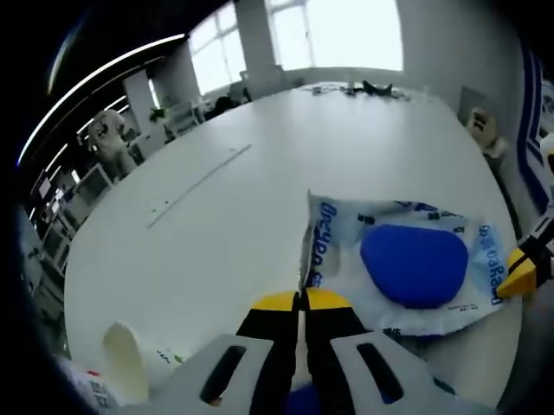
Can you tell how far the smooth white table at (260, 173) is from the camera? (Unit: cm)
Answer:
30.9 cm.
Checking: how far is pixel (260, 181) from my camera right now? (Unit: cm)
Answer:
29.2 cm.
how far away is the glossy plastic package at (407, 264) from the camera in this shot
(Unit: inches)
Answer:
4.8 in.
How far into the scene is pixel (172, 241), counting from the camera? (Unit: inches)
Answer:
8.8 in.
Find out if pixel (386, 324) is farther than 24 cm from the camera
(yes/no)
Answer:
No.
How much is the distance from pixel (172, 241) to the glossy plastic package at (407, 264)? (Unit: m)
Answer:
0.288 m.
